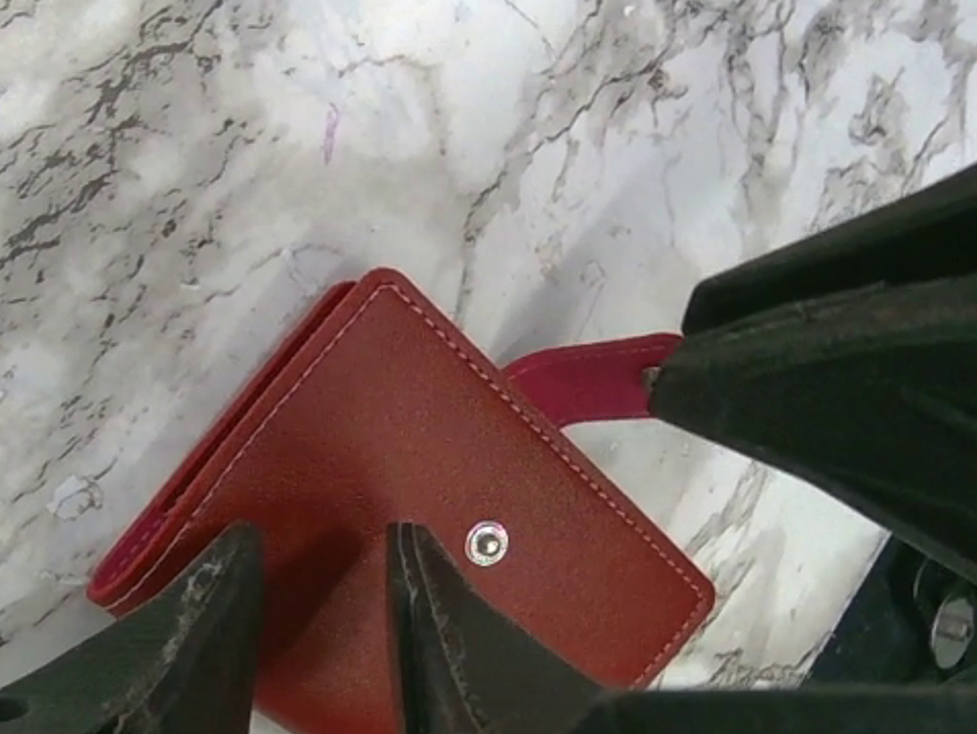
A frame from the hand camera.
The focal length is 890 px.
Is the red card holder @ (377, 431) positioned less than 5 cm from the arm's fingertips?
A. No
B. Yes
B
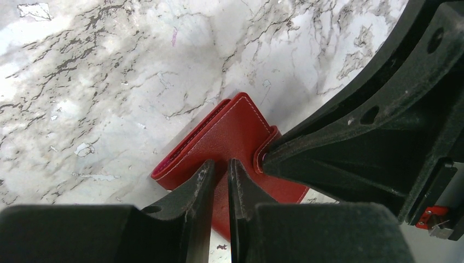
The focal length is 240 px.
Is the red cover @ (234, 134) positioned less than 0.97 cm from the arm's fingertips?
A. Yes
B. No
B
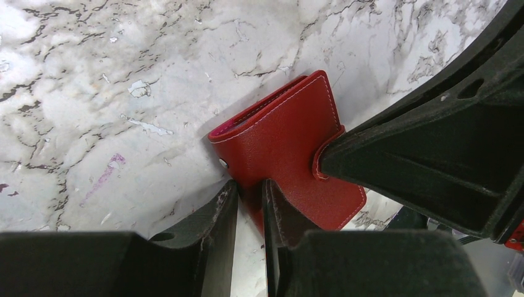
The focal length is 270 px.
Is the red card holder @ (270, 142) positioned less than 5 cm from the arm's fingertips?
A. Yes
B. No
A
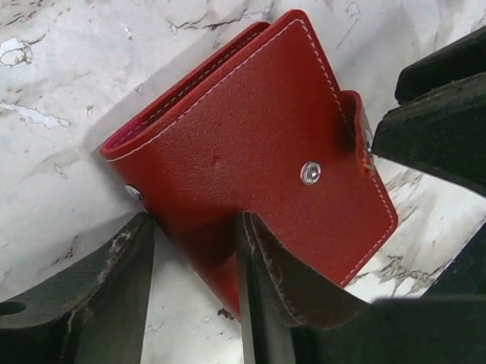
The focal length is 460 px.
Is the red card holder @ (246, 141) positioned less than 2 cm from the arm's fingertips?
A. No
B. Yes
A
